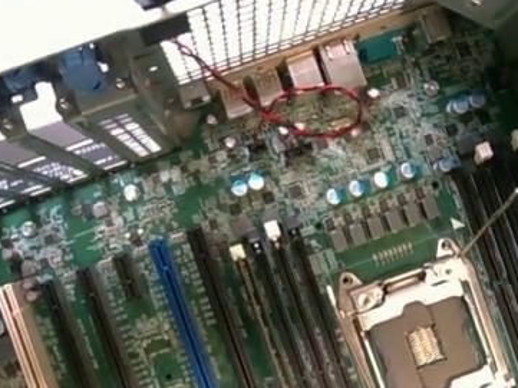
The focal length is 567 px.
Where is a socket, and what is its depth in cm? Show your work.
Location: (426, 346)
Edge pixels: (357, 369), (491, 318)
Size in pixels = sqrt((491 - 357)^2 + (369 - 318)^2) = 143 px
Actual size: about 7.8 cm
Distance = focal length * actual size / size in pixels = 567 * 7.8 / 143 = 30.9 cm
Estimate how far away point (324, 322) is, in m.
0.296
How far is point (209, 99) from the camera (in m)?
0.277
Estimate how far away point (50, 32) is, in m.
0.151
